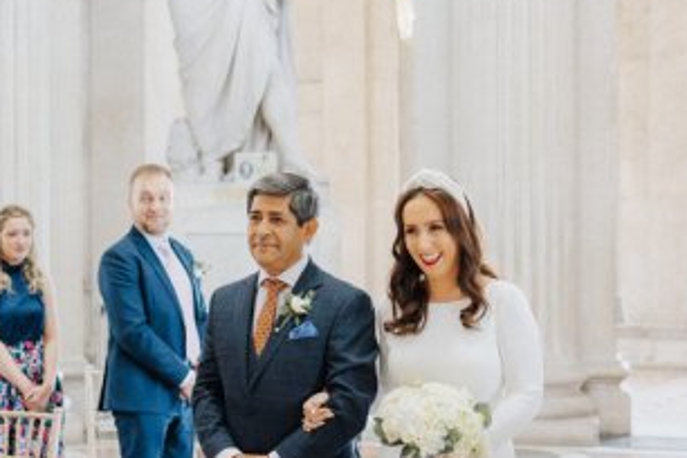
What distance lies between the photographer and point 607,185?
9.78m

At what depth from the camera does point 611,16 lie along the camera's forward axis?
9.87 m

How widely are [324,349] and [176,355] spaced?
5.95 feet

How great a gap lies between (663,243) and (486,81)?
857cm

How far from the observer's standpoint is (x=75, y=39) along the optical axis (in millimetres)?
10452

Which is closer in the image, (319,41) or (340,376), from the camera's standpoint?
(340,376)

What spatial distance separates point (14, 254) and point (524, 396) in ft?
9.69

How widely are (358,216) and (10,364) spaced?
1401cm

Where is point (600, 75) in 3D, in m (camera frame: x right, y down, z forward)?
(1.79, -1.08, 9.81)

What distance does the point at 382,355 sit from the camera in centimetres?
363

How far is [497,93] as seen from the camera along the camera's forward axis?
31.4 ft

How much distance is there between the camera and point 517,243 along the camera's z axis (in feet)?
31.4

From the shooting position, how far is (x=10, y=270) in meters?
5.88

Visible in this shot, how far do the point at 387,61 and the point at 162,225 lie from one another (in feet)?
47.7

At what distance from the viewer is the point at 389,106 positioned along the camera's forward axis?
1961 centimetres

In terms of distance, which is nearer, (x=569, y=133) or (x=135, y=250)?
(x=135, y=250)

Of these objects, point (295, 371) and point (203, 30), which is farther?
point (203, 30)

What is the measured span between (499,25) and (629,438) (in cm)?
314

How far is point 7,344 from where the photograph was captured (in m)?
5.87

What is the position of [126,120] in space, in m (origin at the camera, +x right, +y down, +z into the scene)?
(-1.96, -0.99, 12.33)

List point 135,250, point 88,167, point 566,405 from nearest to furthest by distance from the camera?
1. point 135,250
2. point 566,405
3. point 88,167

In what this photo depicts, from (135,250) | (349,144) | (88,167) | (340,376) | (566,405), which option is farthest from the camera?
(349,144)

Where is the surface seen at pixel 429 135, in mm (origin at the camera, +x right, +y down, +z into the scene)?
(612, -663, 9870)
